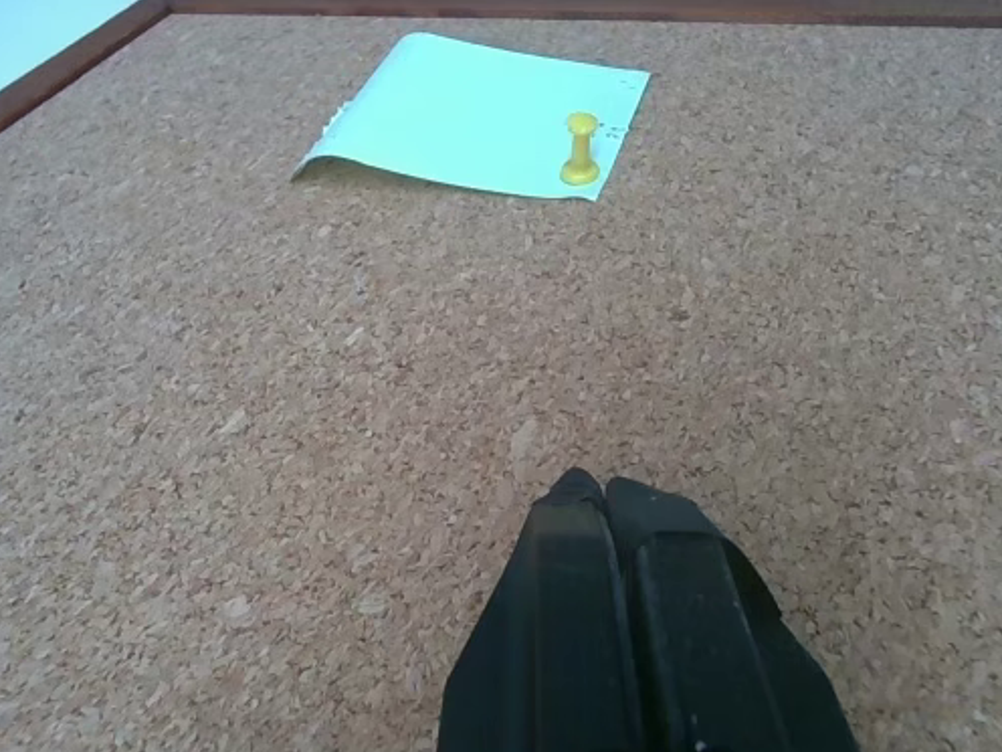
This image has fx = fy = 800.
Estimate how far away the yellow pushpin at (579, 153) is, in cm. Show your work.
Physical size ≈ 1.4 cm
Edges: (579, 112), (579, 184)
Apparent size = 184 - 112 = 72 px
Distance = focal length * physical size / apparent size = 800 * 1.4 / 72 = 15.6 cm
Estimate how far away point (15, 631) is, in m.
0.11
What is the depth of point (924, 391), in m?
0.11
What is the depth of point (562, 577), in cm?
7.6
